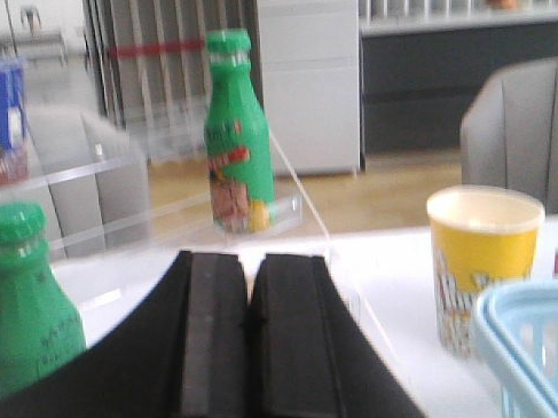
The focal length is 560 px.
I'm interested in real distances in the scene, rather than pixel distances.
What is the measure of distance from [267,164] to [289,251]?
0.414 metres

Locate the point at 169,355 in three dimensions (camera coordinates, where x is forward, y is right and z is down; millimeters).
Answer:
(80, -15, 20)

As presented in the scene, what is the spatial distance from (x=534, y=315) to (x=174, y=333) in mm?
440

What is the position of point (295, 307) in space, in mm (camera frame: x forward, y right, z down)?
(95, 3, 16)

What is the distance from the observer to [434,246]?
0.648 m

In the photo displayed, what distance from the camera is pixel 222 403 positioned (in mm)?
75

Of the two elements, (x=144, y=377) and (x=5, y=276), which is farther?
(x=5, y=276)

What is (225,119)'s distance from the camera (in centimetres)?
50.5

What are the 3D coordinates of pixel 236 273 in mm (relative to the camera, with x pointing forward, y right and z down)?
(109, -8, 12)

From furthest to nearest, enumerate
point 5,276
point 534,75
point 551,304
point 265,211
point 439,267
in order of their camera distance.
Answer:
1. point 534,75
2. point 439,267
3. point 265,211
4. point 551,304
5. point 5,276

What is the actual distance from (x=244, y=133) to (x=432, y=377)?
355mm

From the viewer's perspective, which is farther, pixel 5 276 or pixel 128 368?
pixel 5 276

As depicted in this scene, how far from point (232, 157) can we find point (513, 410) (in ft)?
0.986

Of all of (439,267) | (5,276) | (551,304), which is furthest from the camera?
(439,267)

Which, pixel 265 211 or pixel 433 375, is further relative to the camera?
pixel 433 375

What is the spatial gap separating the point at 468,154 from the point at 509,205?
1.040 meters

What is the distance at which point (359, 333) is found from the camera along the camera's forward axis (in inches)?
3.61

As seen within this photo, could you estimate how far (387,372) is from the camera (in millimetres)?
83

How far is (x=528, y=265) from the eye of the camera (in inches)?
24.53

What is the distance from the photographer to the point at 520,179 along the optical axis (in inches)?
67.96

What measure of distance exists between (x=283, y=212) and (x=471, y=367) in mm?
290

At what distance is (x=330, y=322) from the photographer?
0.303 ft

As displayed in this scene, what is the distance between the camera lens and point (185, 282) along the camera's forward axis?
10.3cm
